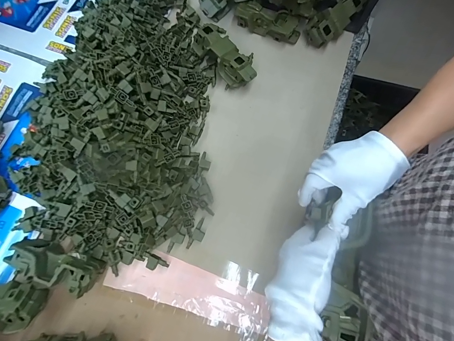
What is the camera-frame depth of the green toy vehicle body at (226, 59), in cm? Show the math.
Edge pixels: (200, 26), (250, 81)
Real size parallel to the image plane ≈ 19.3 cm
Size in the image = √((250 - 200)² + (81 - 26)²) = 74 px
Focal length ≈ 240 px
Depth = focal length × real size / size in the image = 240 × 19.3 / 74 = 62.6 cm
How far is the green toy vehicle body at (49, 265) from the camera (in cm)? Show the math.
Edge pixels: (11, 246), (102, 273)
Real size parallel to the image plane ≈ 19.0 cm
Size in the image = √((102 - 11)² + (273 - 246)²) = 95 px
Depth = focal length × real size / size in the image = 240 × 19.0 / 95 = 48.0 cm
